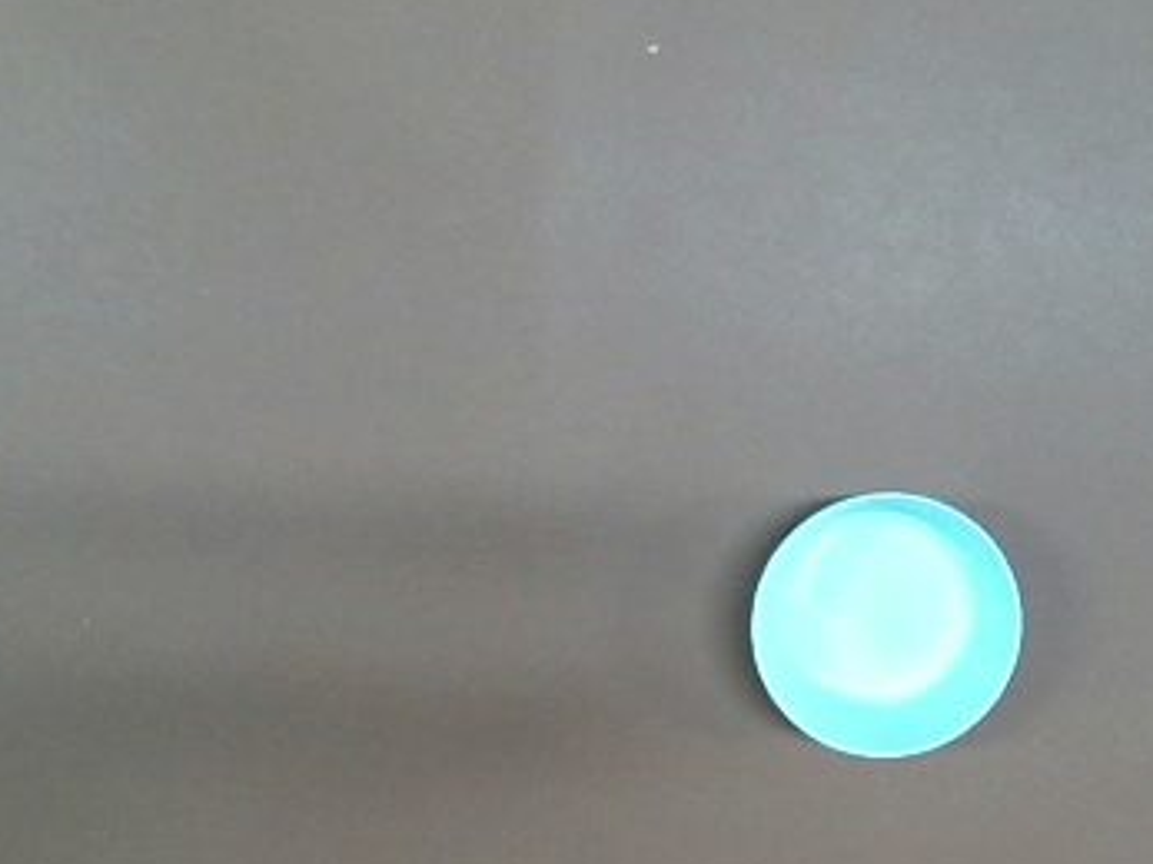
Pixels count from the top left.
**Question:** Camera distance of the light blue bowl seen at (888, 616)? Tell me briefly.
**Answer:** Looking through the camera, the light blue bowl seen at (888, 616) is about 599 mm away.

**Question:** Quick check: the light blue bowl seen at (888, 616) wider than 240 mm? Return a boolean.
**Answer:** False

